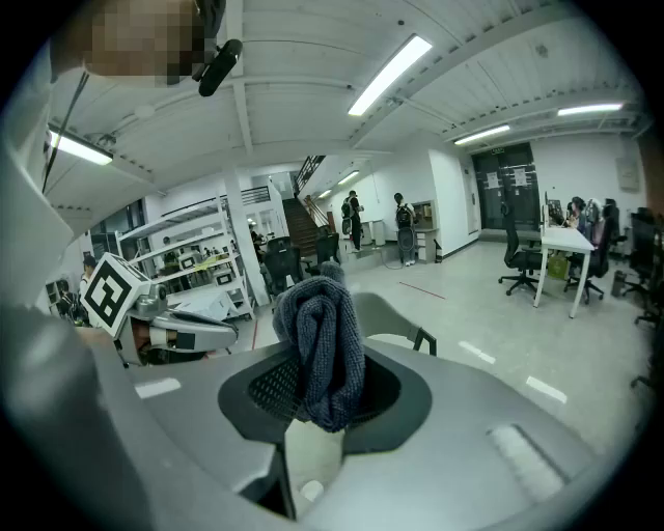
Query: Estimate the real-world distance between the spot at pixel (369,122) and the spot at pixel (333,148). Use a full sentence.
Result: The spot at pixel (369,122) and the spot at pixel (333,148) sit about 88.9 centimetres from each other.
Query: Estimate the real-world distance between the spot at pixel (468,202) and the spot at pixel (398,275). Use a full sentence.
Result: The spot at pixel (468,202) and the spot at pixel (398,275) sit about 303.5 centimetres from each other.
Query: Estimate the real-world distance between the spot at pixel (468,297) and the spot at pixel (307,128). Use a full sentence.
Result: The spot at pixel (468,297) and the spot at pixel (307,128) sit about 355.4 centimetres from each other.
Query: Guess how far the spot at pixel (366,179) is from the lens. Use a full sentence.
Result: From the lens, the spot at pixel (366,179) is about 452.4 centimetres away.
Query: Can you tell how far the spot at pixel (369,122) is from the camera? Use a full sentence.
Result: In this image, the depth of the spot at pixel (369,122) is roughly 217.1 centimetres.
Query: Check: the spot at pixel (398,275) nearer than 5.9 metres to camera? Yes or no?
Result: yes
